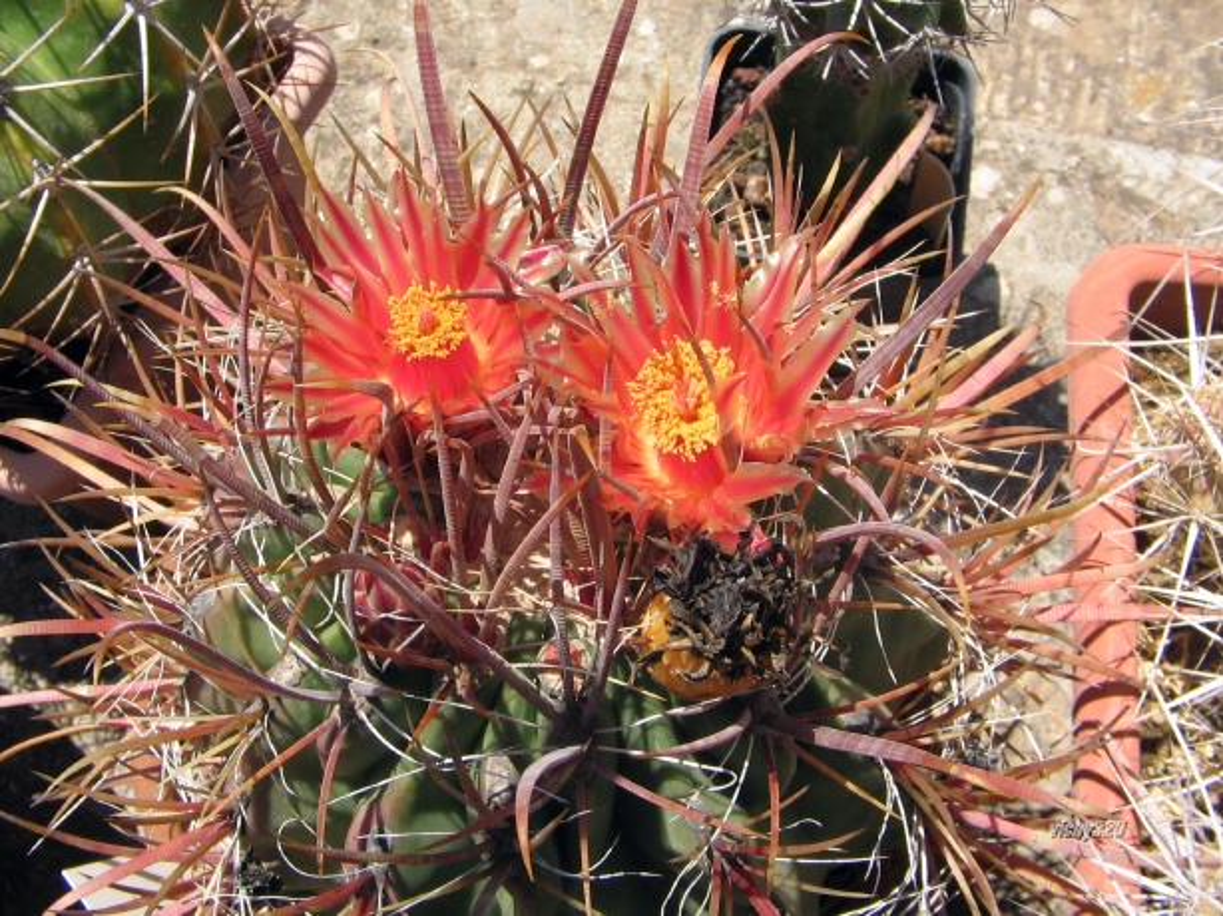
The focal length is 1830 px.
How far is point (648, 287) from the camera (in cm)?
36.7
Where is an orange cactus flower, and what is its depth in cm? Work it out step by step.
Location: (706, 381)
Edges: (670, 524), (730, 237)
Size in the image = sqrt((730 - 670)^2 + (524 - 237)^2) = 293 px
Real size ≈ 5.9 cm
Distance = focal length * real size / size in the image = 1830 * 5.9 / 293 = 36.8 cm
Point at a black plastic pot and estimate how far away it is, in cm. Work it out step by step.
Location: (925, 86)
Edges: (726, 26), (971, 152)
Size in the image = sqrt((971 - 726)^2 + (152 - 26)^2) = 276 px
Real size ≈ 9.3 cm
Distance = focal length * real size / size in the image = 1830 * 9.3 / 276 = 61.7 cm
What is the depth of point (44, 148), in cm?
47.3
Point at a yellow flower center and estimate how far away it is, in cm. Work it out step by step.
Location: (680, 397)
Edges: (672, 453), (688, 343)
Size in the image = sqrt((688 - 672)^2 + (453 - 343)^2) = 111 px
Real size ≈ 2.2 cm
Distance = focal length * real size / size in the image = 1830 * 2.2 / 111 = 36.3 cm
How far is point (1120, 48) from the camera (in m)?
0.71
